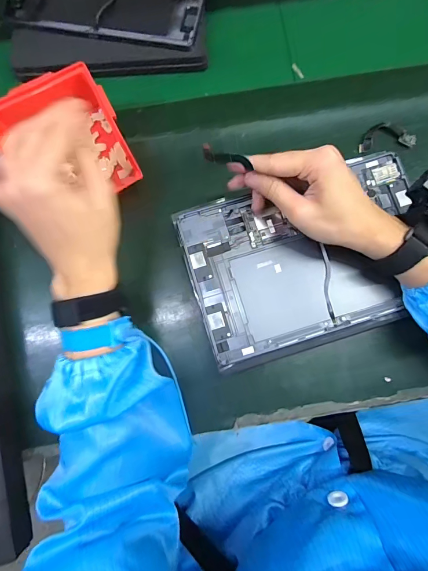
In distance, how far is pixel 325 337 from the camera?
34.6cm

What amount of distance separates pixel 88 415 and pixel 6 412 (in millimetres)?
144

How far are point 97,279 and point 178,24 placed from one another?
0.355 meters

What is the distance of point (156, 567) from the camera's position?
29.2 cm

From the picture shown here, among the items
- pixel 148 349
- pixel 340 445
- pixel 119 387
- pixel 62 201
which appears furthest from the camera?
pixel 340 445

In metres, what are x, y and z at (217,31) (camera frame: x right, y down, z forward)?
(0.005, -0.340, 0.447)

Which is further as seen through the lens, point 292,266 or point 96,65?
point 96,65

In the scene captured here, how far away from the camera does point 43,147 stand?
0.257 metres

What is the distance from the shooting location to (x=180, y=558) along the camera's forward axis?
47.3 cm

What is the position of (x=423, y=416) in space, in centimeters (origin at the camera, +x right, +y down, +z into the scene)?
(32.6, 20.4, 51.8)

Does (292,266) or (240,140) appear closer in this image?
(292,266)

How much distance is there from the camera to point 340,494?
34.2 centimetres

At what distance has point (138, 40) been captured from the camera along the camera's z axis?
0.422 meters

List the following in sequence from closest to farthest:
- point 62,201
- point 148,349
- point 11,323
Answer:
point 62,201 < point 148,349 < point 11,323

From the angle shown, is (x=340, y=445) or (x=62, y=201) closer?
(x=62, y=201)

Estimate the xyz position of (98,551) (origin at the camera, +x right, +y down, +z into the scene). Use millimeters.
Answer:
(-87, 200, 260)

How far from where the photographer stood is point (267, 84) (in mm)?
432

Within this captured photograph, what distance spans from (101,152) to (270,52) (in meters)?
0.258

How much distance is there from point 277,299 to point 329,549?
218mm

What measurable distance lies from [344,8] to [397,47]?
107mm

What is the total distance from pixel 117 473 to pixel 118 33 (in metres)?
0.499

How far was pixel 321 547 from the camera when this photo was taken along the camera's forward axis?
0.271 m

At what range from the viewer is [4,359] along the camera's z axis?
1.239 ft
